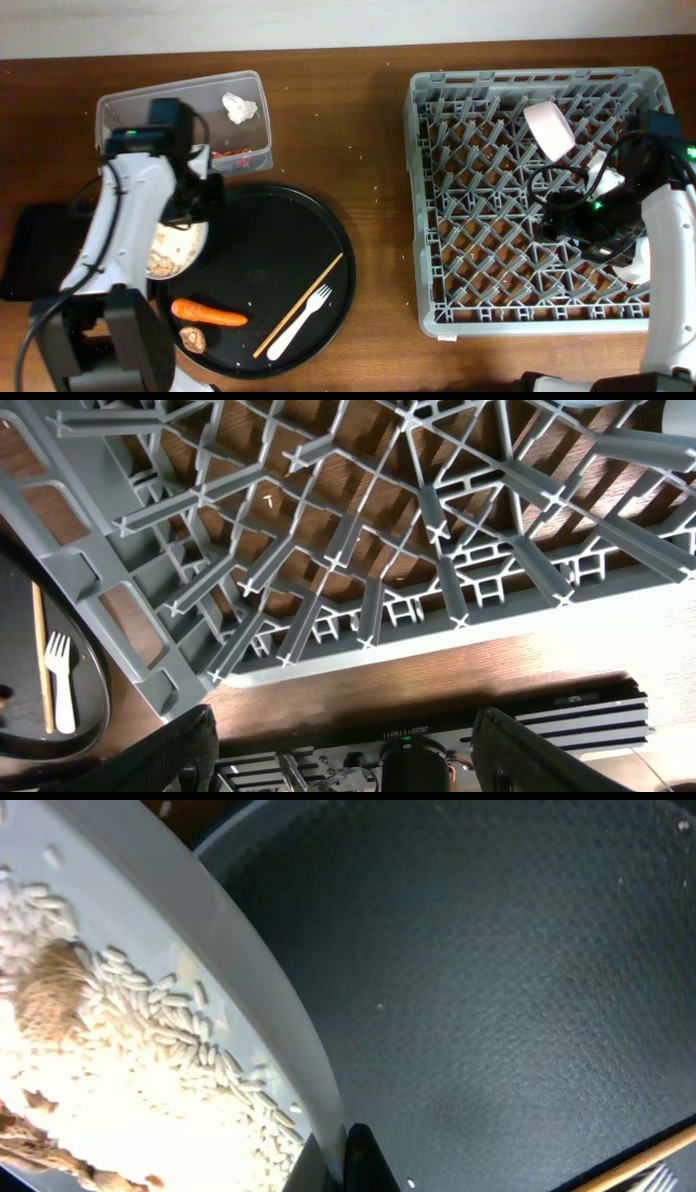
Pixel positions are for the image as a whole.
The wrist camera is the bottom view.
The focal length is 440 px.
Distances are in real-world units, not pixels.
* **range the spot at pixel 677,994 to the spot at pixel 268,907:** 19.2 cm
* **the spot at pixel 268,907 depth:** 18.7 cm
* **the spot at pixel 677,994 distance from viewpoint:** 20.6 cm
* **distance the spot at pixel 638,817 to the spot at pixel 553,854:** 3.5 cm
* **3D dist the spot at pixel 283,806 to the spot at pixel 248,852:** 2.3 cm
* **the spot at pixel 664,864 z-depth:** 18.1 cm
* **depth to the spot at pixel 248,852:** 17.8 cm
